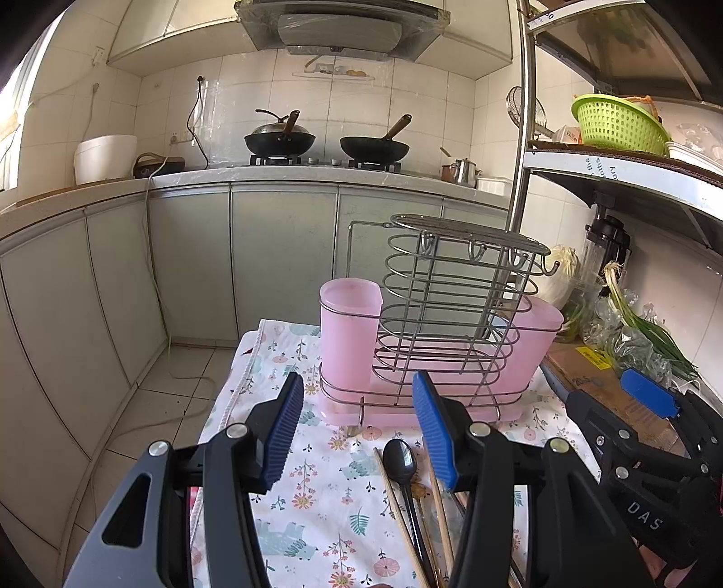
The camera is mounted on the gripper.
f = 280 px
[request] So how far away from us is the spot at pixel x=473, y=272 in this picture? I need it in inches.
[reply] ~43.8 inches
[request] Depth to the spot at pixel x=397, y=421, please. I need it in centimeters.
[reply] ~32.6 centimeters
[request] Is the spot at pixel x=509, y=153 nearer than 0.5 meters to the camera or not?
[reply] nope
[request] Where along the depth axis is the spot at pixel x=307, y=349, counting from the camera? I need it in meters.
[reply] ~0.430 meters
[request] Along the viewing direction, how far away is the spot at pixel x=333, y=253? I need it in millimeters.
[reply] ~1014 millimeters
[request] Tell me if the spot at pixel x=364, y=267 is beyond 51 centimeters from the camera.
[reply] yep
